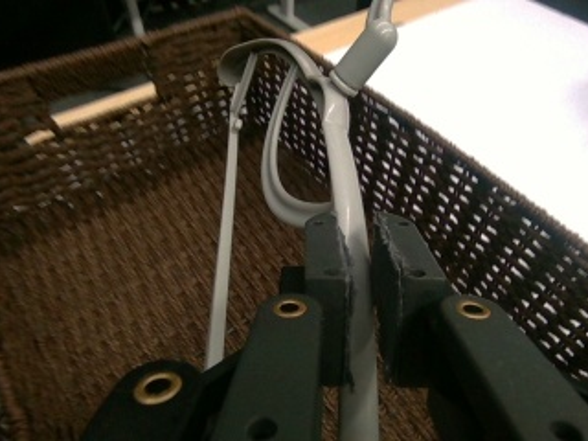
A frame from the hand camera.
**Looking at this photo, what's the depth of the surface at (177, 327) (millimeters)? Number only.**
279

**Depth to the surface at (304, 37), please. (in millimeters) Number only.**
605

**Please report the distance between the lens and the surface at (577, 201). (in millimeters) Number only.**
379

